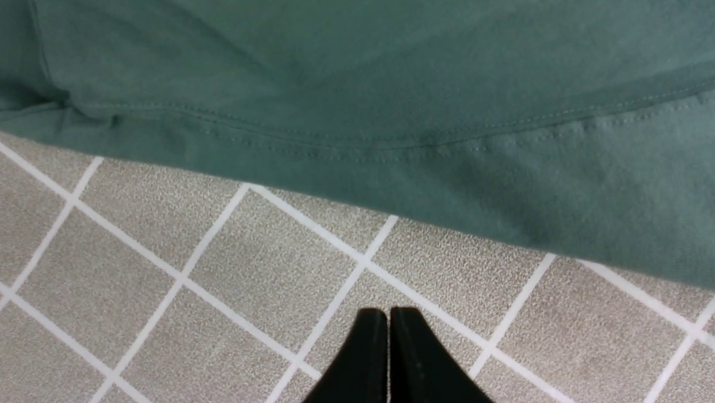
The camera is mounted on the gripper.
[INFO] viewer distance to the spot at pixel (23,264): 0.188 m
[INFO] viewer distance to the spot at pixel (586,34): 0.167 m
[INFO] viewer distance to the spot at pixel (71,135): 0.178 m
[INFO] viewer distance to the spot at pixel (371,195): 0.170 m
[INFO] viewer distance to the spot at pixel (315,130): 0.172 m
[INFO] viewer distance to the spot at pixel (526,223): 0.161 m
